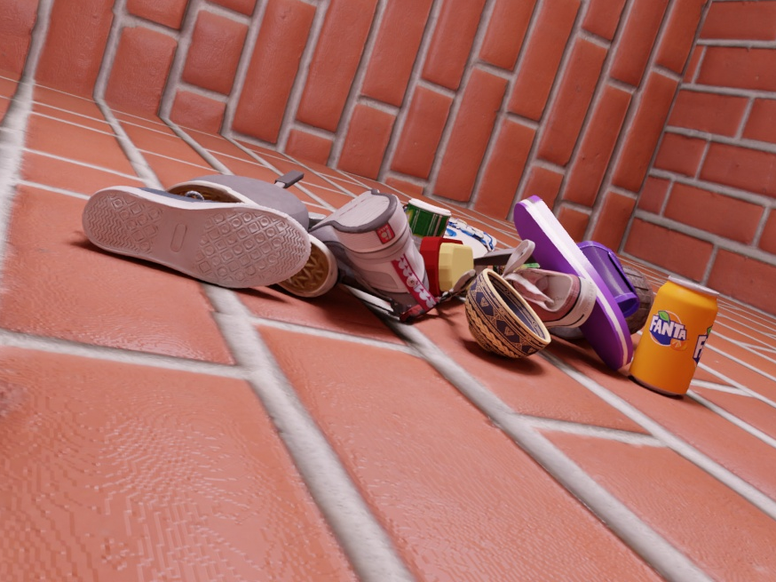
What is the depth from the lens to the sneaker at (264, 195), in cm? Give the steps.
Edges: (197, 178), (329, 290)
True size across the line of sight ~ 20.2 cm
Apparent size = sqrt((329 - 197)**2 + (290 - 178)**2) = 173 px
Focal length ~ 810 px
Depth = focal length * true size / apparent size = 810 * 20.2 / 173 = 94.6 cm
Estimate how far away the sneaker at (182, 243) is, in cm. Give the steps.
Edges: (81, 221), (310, 253)
True size across the line of sight ~ 24.5 cm
Apparent size = sqrt((310 - 81)**2 + (253 - 221)**2) = 231 px
Depth = focal length * true size / apparent size = 810 * 24.5 / 231 = 85.9 cm
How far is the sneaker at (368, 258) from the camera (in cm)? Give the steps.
Edges: (346, 203), (421, 315)
True size across the line of sight ~ 15.9 cm
Apparent size = sqrt((421 - 346)**2 + (315 - 203)**2) = 135 px
Depth = focal length * true size / apparent size = 810 * 15.9 / 135 = 95.4 cm
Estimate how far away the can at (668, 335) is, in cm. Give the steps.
Edges: (694, 282), (654, 390)
True size across the line of sight ~ 15.0 cm
Apparent size = sqrt((694 - 654)**2 + (390 - 282)**2) = 115 px
Depth = focal length * true size / apparent size = 810 * 15.0 / 115 = 105.7 cm
